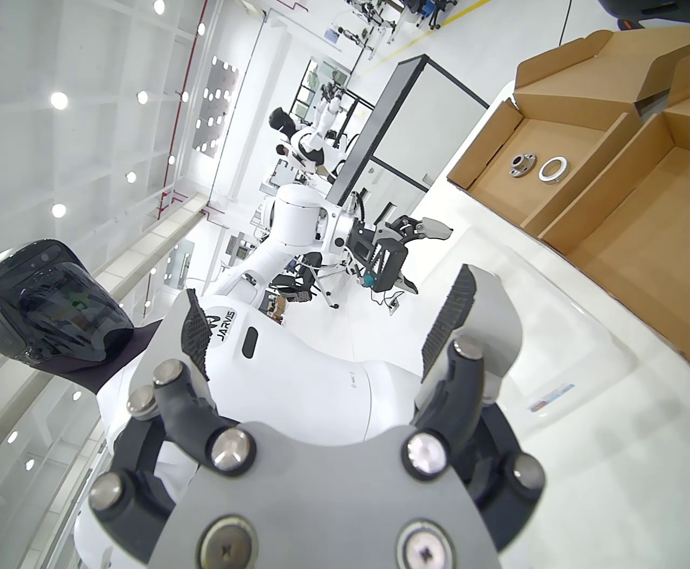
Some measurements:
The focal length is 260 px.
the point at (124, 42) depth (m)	2.93
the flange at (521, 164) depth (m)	0.51
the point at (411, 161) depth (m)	1.00
